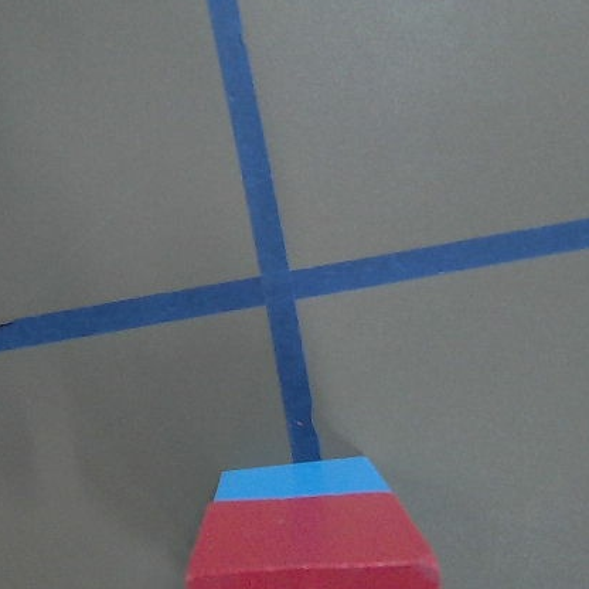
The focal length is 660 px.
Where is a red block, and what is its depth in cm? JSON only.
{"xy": [322, 582], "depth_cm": 12.9}
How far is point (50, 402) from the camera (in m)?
0.225
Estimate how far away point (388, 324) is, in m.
0.225
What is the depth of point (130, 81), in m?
0.223
